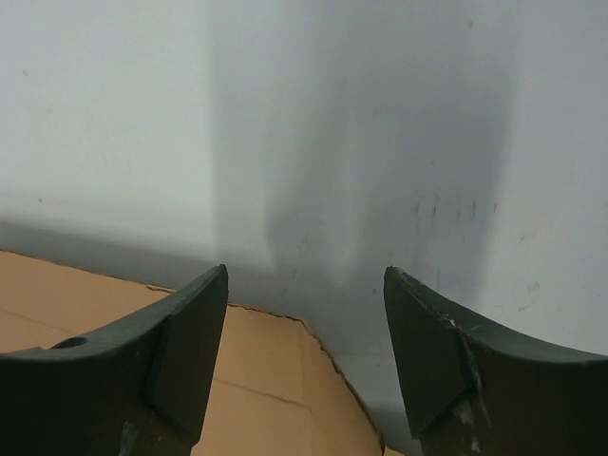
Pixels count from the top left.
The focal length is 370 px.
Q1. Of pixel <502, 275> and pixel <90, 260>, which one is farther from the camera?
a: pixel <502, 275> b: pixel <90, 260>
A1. b

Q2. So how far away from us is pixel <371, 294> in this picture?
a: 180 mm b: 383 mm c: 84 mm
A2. a

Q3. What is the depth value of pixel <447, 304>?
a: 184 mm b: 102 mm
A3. b

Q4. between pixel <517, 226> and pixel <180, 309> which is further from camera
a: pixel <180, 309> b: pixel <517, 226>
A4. b

